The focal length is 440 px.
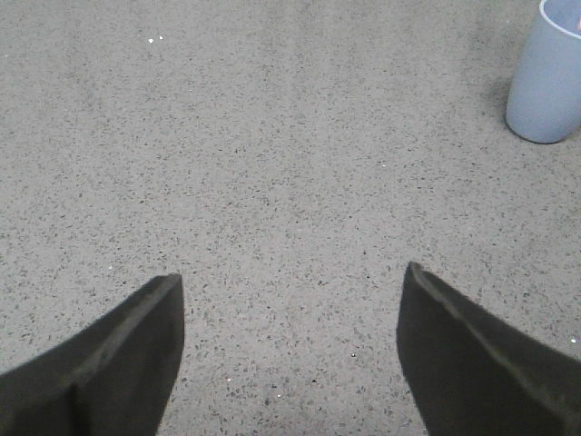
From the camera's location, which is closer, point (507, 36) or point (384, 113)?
point (384, 113)

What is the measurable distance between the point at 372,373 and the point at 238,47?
36.5 centimetres

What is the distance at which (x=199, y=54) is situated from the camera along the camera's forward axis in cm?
47.9

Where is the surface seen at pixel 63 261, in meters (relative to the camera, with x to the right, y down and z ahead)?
(-0.158, 0.044, 0.311)

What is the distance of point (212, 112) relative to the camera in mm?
418

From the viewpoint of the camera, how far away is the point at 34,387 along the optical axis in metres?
0.07

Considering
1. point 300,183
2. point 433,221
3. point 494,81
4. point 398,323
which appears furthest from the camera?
point 494,81

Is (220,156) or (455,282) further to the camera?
(220,156)

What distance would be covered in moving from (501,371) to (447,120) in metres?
0.37

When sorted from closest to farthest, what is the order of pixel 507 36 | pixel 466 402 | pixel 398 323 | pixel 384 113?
1. pixel 466 402
2. pixel 398 323
3. pixel 384 113
4. pixel 507 36

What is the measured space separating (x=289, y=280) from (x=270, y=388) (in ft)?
0.23

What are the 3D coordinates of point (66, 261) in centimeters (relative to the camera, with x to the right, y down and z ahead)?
(-15.6, 4.4, 31.1)

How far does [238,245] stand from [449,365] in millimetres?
242

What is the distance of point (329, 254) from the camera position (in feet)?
1.04

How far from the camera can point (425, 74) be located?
1.506 feet

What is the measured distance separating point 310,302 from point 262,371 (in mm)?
53

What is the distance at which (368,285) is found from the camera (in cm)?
30.1

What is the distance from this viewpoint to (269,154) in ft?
1.25

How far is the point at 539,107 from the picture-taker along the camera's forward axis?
36.6 cm

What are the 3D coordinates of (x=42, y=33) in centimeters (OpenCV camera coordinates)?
(-27.9, -18.4, 50.2)

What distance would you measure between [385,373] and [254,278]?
10.2 centimetres

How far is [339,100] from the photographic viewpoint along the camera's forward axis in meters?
0.43

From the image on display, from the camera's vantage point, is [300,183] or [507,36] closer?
[300,183]
